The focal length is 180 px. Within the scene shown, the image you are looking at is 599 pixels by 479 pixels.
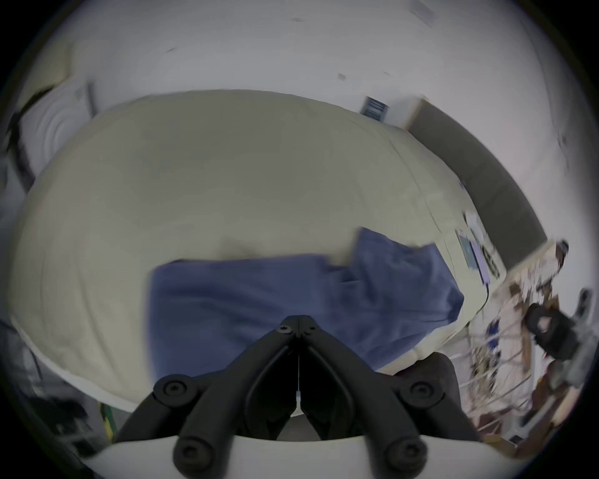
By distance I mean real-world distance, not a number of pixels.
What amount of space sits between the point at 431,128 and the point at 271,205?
1.390m

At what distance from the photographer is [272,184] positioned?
0.285 m

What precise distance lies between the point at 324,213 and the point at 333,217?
15 millimetres

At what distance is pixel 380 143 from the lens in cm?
61.2

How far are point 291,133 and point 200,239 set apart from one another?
1.176ft

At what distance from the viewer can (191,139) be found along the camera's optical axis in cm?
28.2

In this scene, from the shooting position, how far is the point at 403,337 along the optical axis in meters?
0.223

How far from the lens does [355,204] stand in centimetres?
33.4

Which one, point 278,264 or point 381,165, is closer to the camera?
point 278,264

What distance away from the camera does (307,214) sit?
27.6cm

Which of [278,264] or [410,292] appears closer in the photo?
[278,264]

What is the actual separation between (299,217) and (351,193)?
0.147 meters

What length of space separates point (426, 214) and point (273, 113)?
55.6 centimetres

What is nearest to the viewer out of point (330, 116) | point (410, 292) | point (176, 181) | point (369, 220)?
point (176, 181)

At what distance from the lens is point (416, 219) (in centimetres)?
40.4

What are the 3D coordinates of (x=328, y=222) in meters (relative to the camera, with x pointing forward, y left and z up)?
(0.284, -0.047, 0.029)

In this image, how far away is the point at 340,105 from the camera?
34.43 inches

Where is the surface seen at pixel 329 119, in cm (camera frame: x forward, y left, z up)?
(57.0, -11.2, 46.3)

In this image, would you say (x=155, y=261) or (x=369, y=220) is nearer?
(x=155, y=261)

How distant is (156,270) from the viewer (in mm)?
159

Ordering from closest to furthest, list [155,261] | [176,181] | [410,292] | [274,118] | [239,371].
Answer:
[239,371] < [155,261] < [176,181] < [410,292] < [274,118]

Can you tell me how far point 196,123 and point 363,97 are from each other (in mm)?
1022

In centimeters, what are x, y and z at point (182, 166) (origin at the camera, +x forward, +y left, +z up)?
(24.2, 19.9, 12.6)
